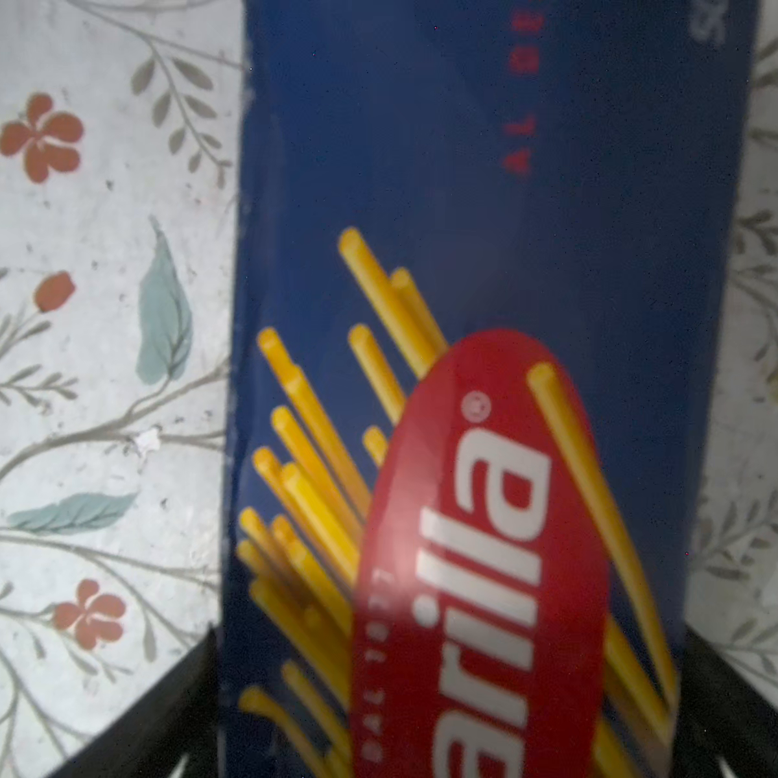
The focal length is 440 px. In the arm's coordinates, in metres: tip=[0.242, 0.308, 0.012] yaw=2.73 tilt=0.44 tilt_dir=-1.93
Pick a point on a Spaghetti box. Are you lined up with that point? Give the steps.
Spaghetti box: at (435, 603)
Going straight down, the gripper lands at: (449, 620)
Error right in the image ~ -0.002 m
Error up in the image ~ 0.024 m
Image right, in the arm's axes = (cos(yaw), sin(yaw)) = (cos(2.73), sin(2.73)) = (-0.916, 0.400)
Image up, in the arm's axes = (-sin(yaw), cos(yaw)) = (-0.400, -0.916)
Move = error right * image right + error up * image up = -0.002 * (-0.916, 0.400) + 0.024 * (-0.400, -0.916) = (-0.008, -0.023) m
Target = tip + move = (0.242, 0.308) + (-0.008, -0.023) = (0.234, 0.285) m
Length of the move = sqrt((-0.008)**2 + (-0.023)**2) = 0.024 m
Lined up (within 0.02 m)? 0.024 >= 0.02, so no
